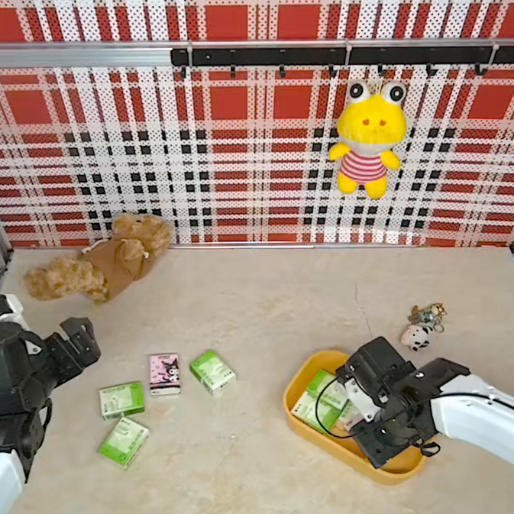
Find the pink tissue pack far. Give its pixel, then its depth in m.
(164, 370), 1.013 m
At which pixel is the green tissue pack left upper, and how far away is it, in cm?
(124, 399), 97.3 cm
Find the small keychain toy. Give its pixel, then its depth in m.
(415, 334), 1.069 m
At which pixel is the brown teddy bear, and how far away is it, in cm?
(136, 242), 106.9 cm
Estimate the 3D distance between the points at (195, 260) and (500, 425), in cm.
80.3
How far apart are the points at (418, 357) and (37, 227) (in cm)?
86.0
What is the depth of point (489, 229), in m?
1.250
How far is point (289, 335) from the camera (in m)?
1.108
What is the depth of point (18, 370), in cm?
63.4
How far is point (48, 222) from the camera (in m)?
1.239
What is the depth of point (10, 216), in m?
1.221
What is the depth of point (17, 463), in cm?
56.6
